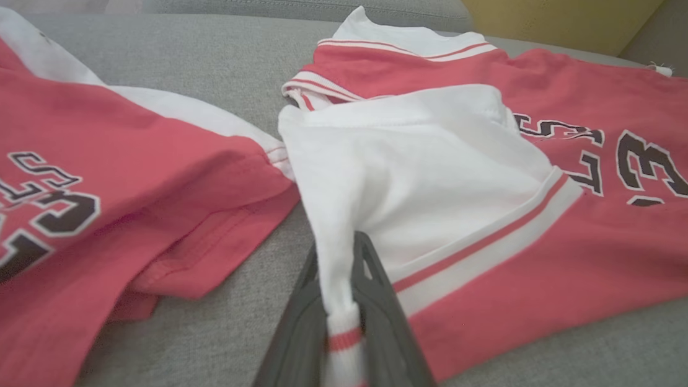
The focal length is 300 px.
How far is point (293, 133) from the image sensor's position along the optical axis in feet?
0.425

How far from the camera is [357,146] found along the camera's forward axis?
12.5 centimetres

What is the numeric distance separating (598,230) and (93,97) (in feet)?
0.796

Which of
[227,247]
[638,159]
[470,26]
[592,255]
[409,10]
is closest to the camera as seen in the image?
[227,247]

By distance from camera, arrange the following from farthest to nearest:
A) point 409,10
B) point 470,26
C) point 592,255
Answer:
1. point 470,26
2. point 409,10
3. point 592,255

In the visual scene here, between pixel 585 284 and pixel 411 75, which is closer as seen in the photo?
pixel 585 284

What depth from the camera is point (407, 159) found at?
12.9cm

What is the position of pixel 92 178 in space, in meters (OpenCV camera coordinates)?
(-0.089, -0.006, 0.104)

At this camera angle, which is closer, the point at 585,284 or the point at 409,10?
the point at 585,284

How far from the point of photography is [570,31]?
0.550 metres

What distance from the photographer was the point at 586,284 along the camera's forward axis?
0.435 feet

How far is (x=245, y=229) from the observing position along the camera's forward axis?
0.121 metres

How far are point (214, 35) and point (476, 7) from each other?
0.583 meters

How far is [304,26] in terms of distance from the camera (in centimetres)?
28.7

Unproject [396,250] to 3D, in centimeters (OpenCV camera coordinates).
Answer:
(2.0, 2.2, 11.5)

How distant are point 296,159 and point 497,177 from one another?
89 millimetres

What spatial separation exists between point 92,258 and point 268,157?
6.9cm

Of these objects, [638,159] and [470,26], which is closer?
[638,159]

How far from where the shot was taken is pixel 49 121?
0.125m

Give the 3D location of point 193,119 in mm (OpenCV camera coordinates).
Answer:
(-70, -34, 141)

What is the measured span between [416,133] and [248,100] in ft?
0.333

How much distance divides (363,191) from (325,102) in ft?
0.302

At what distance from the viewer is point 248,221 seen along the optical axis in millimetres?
123
